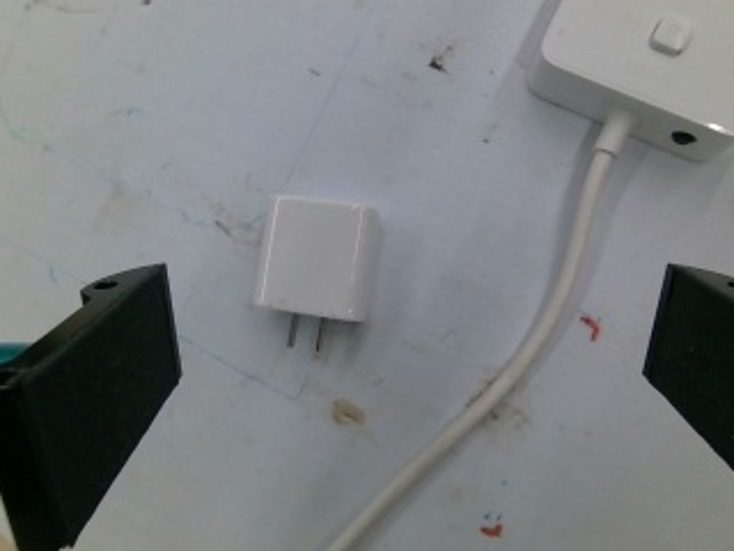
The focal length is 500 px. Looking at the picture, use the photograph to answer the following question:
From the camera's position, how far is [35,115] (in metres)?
0.258

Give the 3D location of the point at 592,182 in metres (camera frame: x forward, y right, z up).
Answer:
(0.203, 0.092, 0.038)

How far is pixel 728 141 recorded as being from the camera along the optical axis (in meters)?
0.186

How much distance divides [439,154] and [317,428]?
0.136 m

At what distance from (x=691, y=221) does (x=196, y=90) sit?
0.235 metres

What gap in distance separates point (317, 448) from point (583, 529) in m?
0.118

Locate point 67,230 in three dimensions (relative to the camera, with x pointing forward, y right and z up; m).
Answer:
(0.251, -0.152, 0.023)

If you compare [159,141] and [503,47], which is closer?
[503,47]

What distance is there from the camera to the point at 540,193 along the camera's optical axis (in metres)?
0.218

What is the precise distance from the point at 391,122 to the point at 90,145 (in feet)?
0.504

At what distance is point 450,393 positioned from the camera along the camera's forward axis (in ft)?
0.717

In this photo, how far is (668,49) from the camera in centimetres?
18.6

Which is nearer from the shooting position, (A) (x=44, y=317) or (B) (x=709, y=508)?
(B) (x=709, y=508)

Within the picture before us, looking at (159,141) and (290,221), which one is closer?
(290,221)

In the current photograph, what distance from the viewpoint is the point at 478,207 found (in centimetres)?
22.2

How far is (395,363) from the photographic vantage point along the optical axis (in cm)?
22.3

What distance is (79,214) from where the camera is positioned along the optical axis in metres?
0.251
